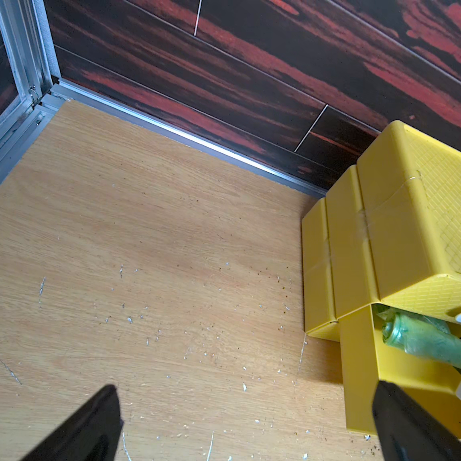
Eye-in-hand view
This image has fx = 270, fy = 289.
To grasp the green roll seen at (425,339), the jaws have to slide right.
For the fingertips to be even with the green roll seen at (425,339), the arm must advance 17 centimetres.
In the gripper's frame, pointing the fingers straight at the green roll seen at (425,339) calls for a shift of 21 centimetres to the right and 15 centimetres down.
